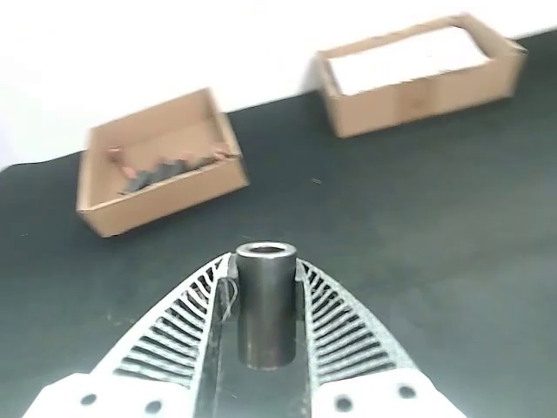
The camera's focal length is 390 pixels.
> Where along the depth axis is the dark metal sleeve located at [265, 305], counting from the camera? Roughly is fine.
12 centimetres
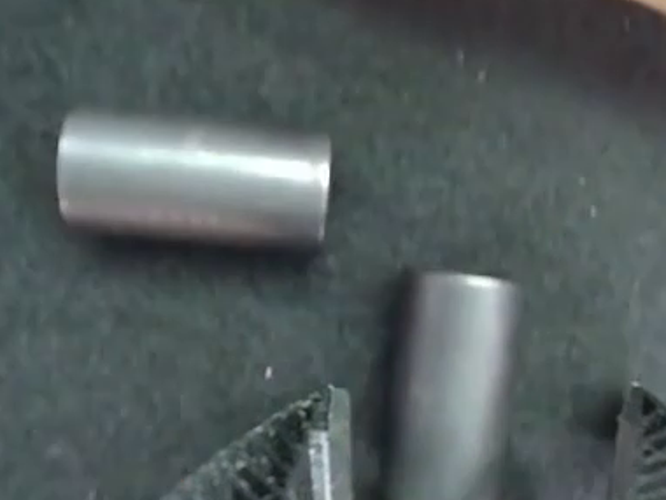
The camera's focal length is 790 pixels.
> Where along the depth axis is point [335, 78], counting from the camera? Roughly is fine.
13 centimetres
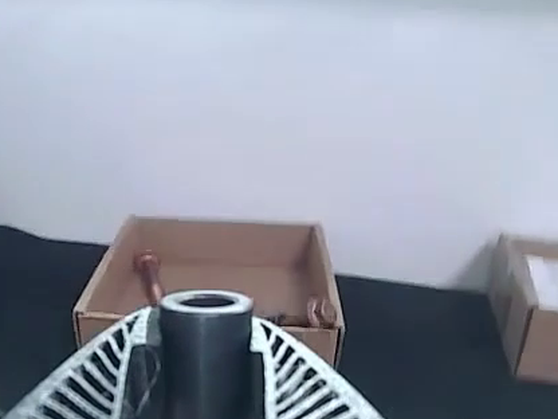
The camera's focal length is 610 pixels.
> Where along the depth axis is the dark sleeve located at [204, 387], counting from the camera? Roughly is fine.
12 centimetres
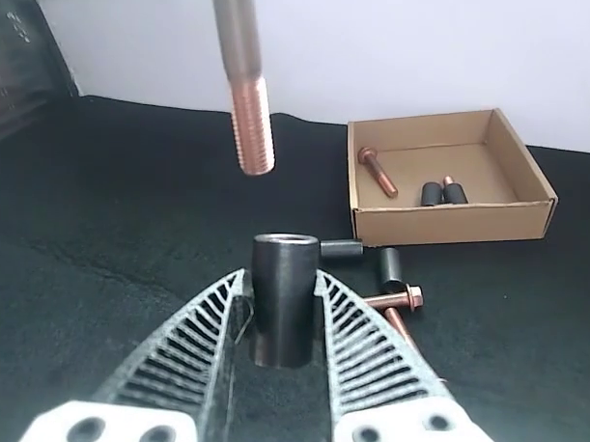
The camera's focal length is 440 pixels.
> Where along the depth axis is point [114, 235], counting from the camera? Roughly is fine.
43 centimetres
